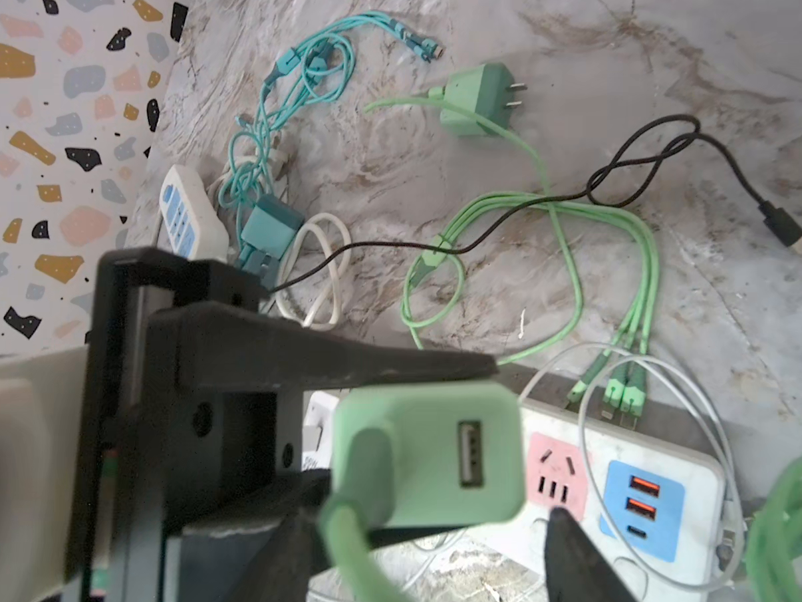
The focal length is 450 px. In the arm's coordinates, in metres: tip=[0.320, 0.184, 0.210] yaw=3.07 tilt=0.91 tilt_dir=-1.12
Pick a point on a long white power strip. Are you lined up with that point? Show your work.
Long white power strip: at (660, 482)
Spot straight below the gripper: (605, 469)
Offset right in the picture ≈ 0.024 m
Offset up in the picture ≈ -0.004 m
Picture right, in the arm's axes = (cos(yaw), sin(yaw)) = (cos(3.07), sin(3.07)) = (-0.997, 0.072)
Picture up, in the arm's axes = (-sin(yaw), cos(yaw)) = (-0.072, -0.997)
Move = offset right × picture right + offset up × picture up = 0.024 × (-0.997, 0.072) + (-0.004) × (-0.072, -0.997) = (-0.024, 0.006) m
Goal = tip + move = (0.320, 0.184) + (-0.024, 0.006) = (0.296, 0.190) m
Length of the move = √((-0.024)² + 0.006²) = 0.025 m
Lined up (within 0.02 m)? 0.025 ≥ 0.02, so no
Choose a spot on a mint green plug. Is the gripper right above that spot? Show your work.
Mint green plug: at (479, 88)
Spot straight below the gripper: (605, 469)
Offset right in the picture ≈ -0.060 m
Offset up in the picture ≈ 0.232 m
Picture right, in the arm's axes = (cos(yaw), sin(yaw)) = (cos(3.07), sin(3.07)) = (-0.997, 0.072)
Picture up, in the arm's axes = (-sin(yaw), cos(yaw)) = (-0.072, -0.997)
Move = offset right × picture right + offset up × picture up = -0.060 × (-0.997, 0.072) + 0.232 × (-0.072, -0.997) = (0.043, -0.236) m
Goal = tip + move = (0.320, 0.184) + (0.043, -0.236) = (0.363, -0.052) m
Length of the move = √(0.043² + (-0.236)²) = 0.240 m
Lined up (within 0.02 m)? 0.240 ≥ 0.02, so no
